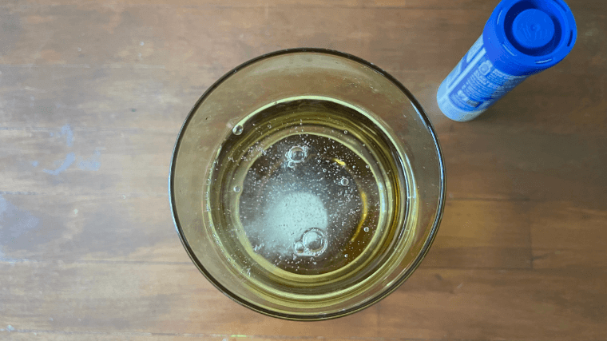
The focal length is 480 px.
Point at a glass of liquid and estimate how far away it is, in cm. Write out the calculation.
Location: (306, 185)
Edges: (172, 195), (442, 173)
Apparent span = √((442 - 172)² + (195 - 173)²) = 271 px
True span ≈ 9.7 cm
Distance = focal length · true span / apparent span = 480 · 9.7 / 271 = 17.2 cm
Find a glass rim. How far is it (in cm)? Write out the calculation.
Location: (371, 299)
Edges: (170, 187), (443, 192)
Apparent span = √((443 - 170)² + (192 - 187)²) = 273 px
True span ≈ 8.4 cm
Distance = focal length · true span / apparent span = 480 · 8.4 / 273 = 14.8 cm
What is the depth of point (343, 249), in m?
0.17
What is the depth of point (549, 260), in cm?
18.2
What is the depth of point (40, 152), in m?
0.19
